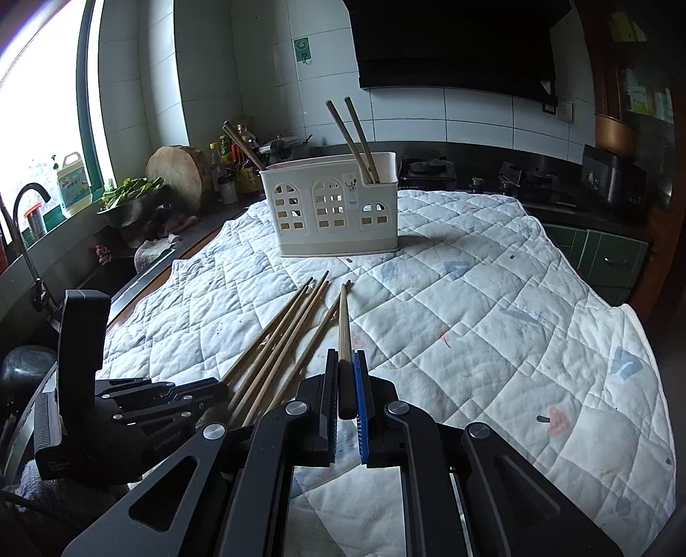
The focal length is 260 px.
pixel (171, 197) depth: 781 millimetres.
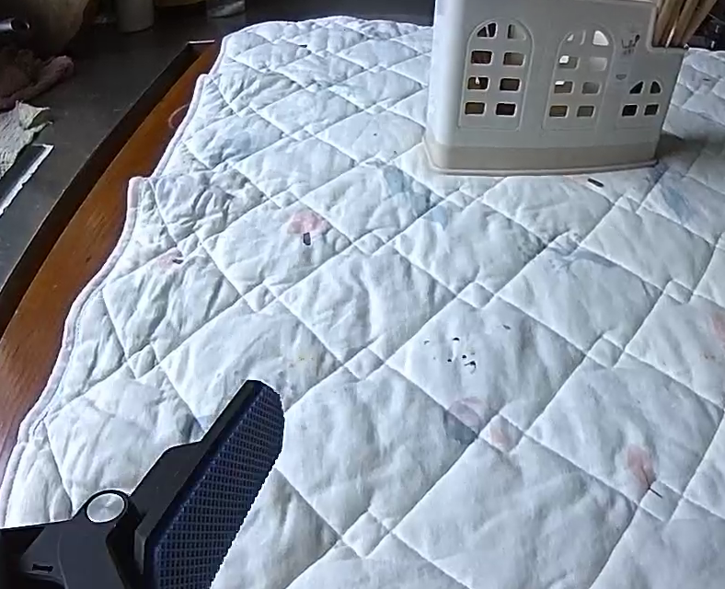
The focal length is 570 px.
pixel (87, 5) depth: 620 millimetres.
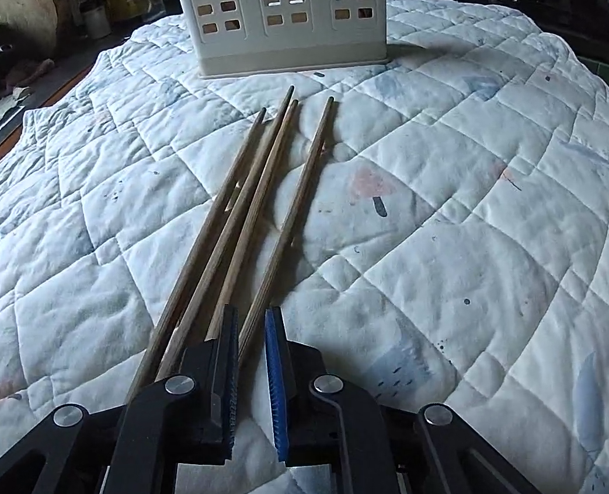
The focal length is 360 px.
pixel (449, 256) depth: 161 millimetres.
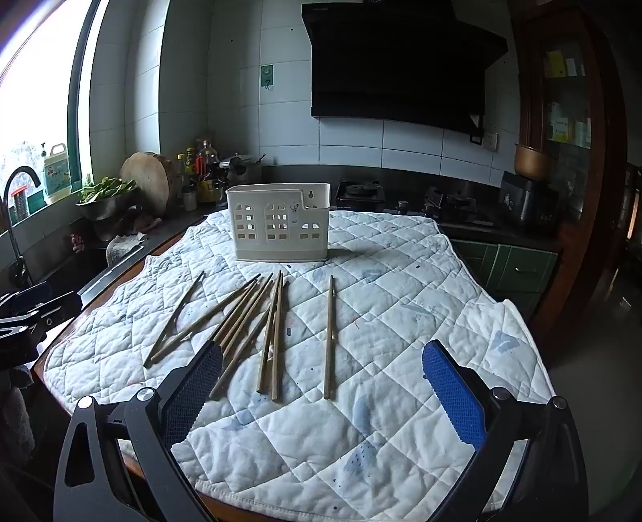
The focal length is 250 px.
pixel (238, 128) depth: 1144 millimetres.
